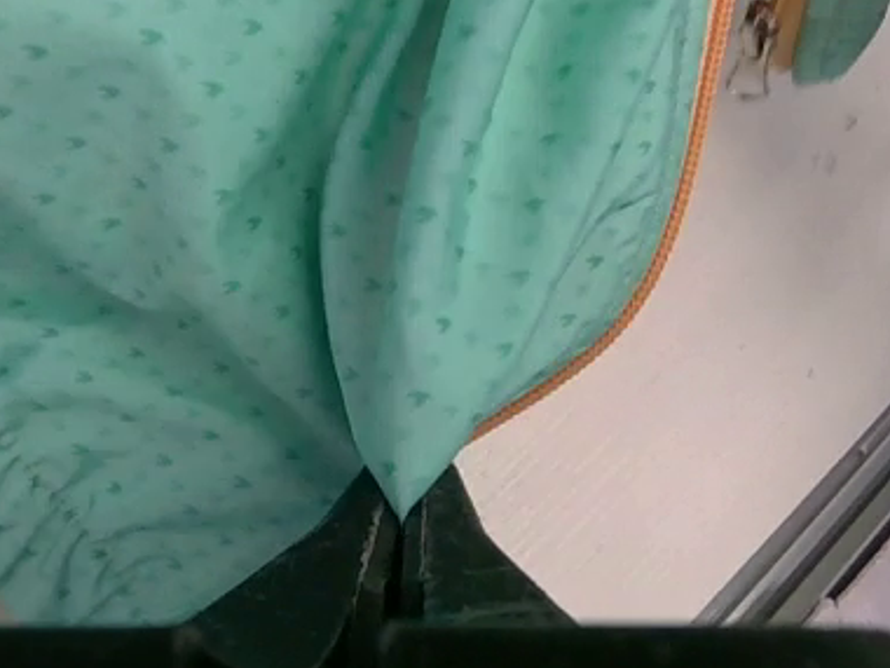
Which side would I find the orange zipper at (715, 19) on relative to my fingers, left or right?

The lateral correction needed for the orange zipper at (715, 19) is to the right.

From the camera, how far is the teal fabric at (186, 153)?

The distance between the lens and the teal fabric at (186, 153) is 13.6 cm.

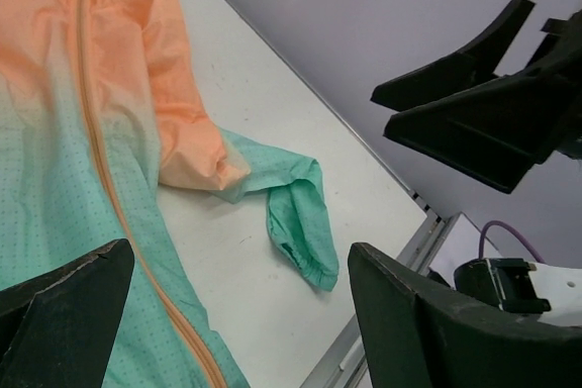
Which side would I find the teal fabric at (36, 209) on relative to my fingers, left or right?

The lateral correction needed for the teal fabric at (36, 209) is to the left.

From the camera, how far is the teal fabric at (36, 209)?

The distance between the lens and the teal fabric at (36, 209) is 34.2 cm.

